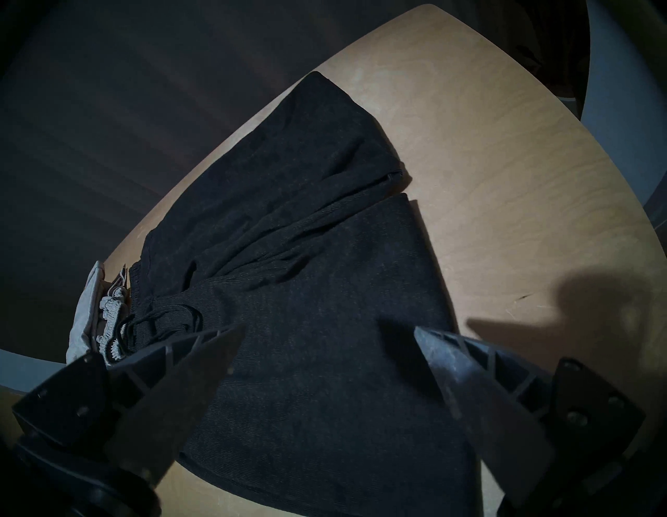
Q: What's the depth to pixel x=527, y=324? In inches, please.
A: About 6.0 inches from the camera.
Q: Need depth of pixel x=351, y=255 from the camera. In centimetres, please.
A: Around 21.0 centimetres.
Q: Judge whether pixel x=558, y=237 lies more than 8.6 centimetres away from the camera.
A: yep
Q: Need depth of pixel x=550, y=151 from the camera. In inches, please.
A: About 6.7 inches from the camera.
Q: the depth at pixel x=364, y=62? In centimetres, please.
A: Pixel x=364, y=62 sits about 31.0 centimetres away.
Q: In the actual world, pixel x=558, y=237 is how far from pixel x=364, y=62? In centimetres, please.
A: Around 31.3 centimetres, point to point.
